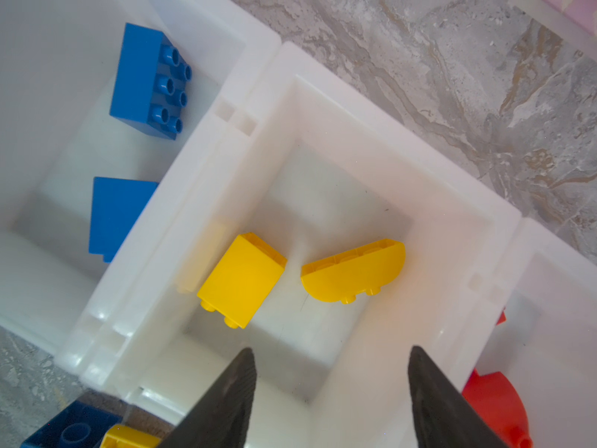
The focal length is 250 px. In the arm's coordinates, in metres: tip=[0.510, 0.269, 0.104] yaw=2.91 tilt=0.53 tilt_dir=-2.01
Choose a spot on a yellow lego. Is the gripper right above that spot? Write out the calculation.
Yellow lego: pixel (242, 280)
Going straight down, the gripper lands at: (315, 304)
Gap right in the image ≈ -0.043 m
Gap up in the image ≈ 0.022 m
Image right, in the arm's axes = (cos(yaw), sin(yaw)) = (cos(2.91), sin(2.91)) = (-0.973, 0.230)
Image up, in the arm's axes = (-sin(yaw), cos(yaw)) = (-0.230, -0.973)
Move = gap right · image right + gap up · image up = -0.043 · (-0.973, 0.230) + 0.022 · (-0.230, -0.973) = (0.037, -0.031) m
Target = tip + move = (0.510, 0.269) + (0.037, -0.031) = (0.547, 0.238) m
Distance to move = √(0.037² + (-0.031)²) = 0.048 m
Lined up (within 0.02 m)? 0.048 ≥ 0.02, so no
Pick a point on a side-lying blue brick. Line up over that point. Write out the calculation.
Side-lying blue brick: pixel (150, 98)
Going straight down, the gripper lands at: (315, 304)
Gap right in the image ≈ -0.094 m
Gap up in the image ≈ 0.114 m
Image right, in the arm's axes = (cos(yaw), sin(yaw)) = (cos(2.91), sin(2.91)) = (-0.973, 0.230)
Image up, in the arm's axes = (-sin(yaw), cos(yaw)) = (-0.230, -0.973)
Move = gap right · image right + gap up · image up = -0.094 · (-0.973, 0.230) + 0.114 · (-0.230, -0.973) = (0.065, -0.133) m
Target = tip + move = (0.510, 0.269) + (0.065, -0.133) = (0.575, 0.136) m
Distance to move = √(0.065² + (-0.133)²) = 0.148 m
Already lined up (within 0.02 m)? 0.148 ≥ 0.02, so no
